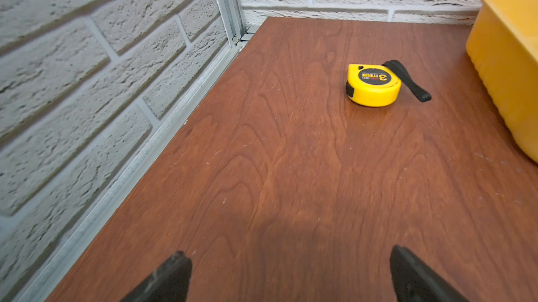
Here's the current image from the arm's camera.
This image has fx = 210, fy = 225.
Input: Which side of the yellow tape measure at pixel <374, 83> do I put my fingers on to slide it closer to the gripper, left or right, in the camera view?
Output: right
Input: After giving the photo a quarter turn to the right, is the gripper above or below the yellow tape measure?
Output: above
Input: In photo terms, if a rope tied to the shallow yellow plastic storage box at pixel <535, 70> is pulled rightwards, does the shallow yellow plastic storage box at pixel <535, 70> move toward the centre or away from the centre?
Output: away from the centre
